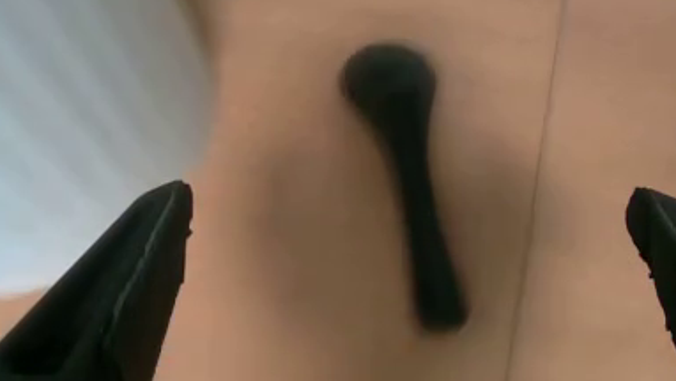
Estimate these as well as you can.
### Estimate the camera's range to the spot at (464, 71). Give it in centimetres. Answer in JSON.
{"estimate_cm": 31.0}

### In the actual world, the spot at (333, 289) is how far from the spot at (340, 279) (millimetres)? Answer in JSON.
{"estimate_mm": 6}

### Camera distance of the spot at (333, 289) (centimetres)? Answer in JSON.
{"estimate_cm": 24.6}

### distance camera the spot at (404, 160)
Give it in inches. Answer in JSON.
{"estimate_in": 10.5}

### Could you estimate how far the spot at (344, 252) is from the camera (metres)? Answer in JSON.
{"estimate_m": 0.254}

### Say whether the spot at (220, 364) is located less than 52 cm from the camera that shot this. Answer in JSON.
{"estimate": true}

